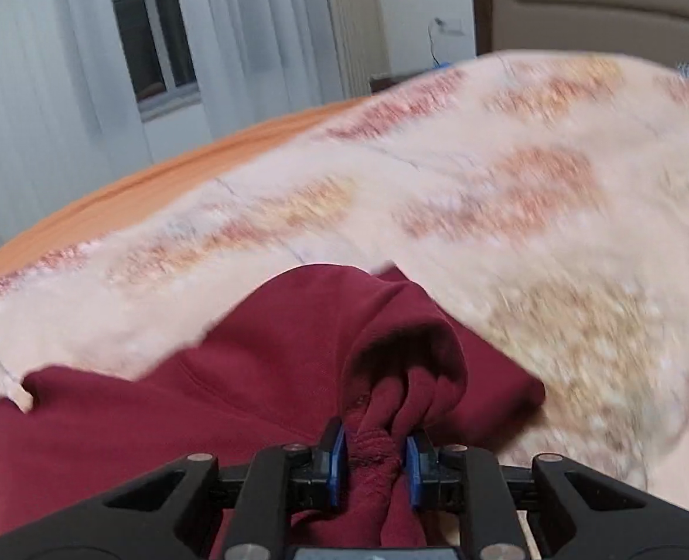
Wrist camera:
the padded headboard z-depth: 0.87 metres
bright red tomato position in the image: not found
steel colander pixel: no steel colander in view
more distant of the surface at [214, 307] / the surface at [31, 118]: the surface at [31, 118]
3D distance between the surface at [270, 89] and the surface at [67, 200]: 1.32 metres
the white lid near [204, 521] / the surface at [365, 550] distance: not in frame
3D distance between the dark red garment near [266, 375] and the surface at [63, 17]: 2.48 metres
